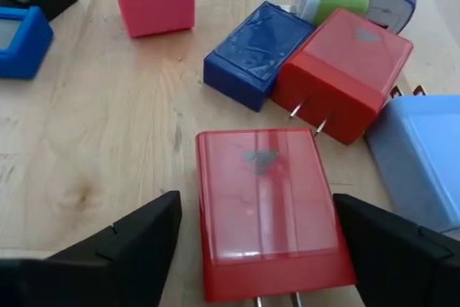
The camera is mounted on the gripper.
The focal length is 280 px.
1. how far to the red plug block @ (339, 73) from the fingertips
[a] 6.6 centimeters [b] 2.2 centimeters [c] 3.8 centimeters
a
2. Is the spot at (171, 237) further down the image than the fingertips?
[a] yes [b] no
a
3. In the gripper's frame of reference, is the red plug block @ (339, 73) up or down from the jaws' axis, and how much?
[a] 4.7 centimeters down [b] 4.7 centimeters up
b
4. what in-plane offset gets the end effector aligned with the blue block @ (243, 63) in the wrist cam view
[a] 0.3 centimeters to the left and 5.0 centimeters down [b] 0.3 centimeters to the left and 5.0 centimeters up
b
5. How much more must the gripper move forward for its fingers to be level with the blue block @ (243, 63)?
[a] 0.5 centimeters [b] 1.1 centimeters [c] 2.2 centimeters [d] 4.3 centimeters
d
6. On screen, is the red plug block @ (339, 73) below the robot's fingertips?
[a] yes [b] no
b
